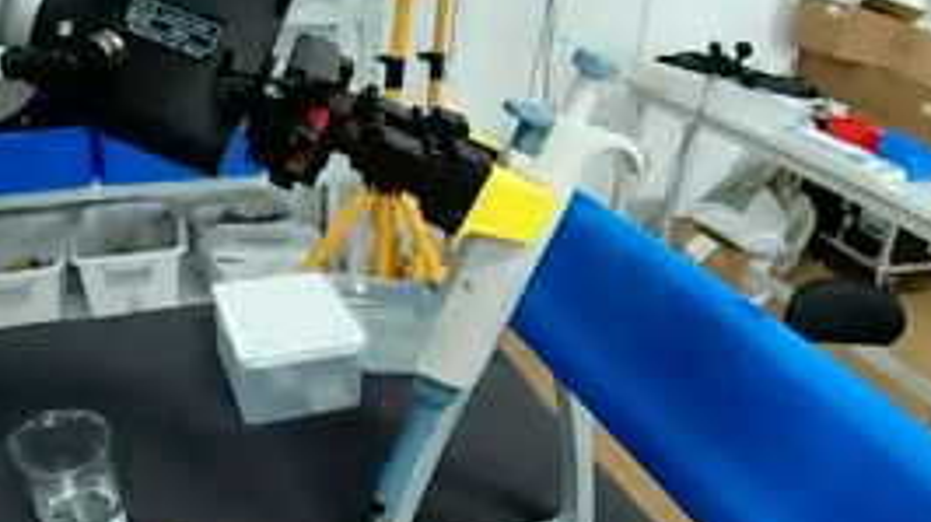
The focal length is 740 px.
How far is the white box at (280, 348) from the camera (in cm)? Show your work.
True span: about 11.1 cm
Opposite edges: (223, 356), (362, 338)
Span in the image = sqrt((362 - 223)^2 + (356 - 338)^2) = 140 px
Distance from the camera = focal length * true span / span in the image = 740 * 11.1 / 140 = 58.7 cm
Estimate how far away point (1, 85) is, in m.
0.206
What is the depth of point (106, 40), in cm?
19.8
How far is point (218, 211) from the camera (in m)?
2.230
